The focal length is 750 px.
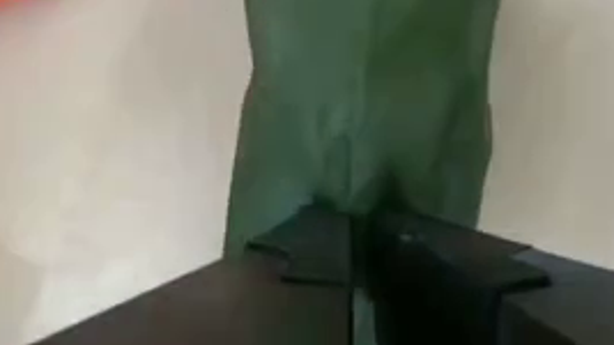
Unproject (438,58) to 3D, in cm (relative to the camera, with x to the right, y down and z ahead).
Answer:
(1.8, -1.6, 10.4)

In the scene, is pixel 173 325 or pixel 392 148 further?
pixel 392 148

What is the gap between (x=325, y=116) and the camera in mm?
104

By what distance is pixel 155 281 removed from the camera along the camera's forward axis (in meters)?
0.20

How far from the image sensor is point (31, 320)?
20.9 centimetres

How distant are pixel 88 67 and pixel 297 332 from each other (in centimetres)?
14.7

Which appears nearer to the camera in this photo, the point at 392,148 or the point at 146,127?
the point at 392,148

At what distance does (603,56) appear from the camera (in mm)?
159

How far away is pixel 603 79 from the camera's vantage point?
160 mm

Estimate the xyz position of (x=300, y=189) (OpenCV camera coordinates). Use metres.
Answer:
(-0.001, 0.002, 0.106)

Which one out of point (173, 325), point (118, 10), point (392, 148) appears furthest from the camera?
point (118, 10)

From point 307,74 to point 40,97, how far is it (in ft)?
0.35

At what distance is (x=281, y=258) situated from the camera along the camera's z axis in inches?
3.00

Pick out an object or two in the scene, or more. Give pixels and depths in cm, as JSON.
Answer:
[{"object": "dark green cucumber", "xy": [375, 44], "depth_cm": 10.2}]

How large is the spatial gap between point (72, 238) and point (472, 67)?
0.13 m

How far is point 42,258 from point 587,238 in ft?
0.46

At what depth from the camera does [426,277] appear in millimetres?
79

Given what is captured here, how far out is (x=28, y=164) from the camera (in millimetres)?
195
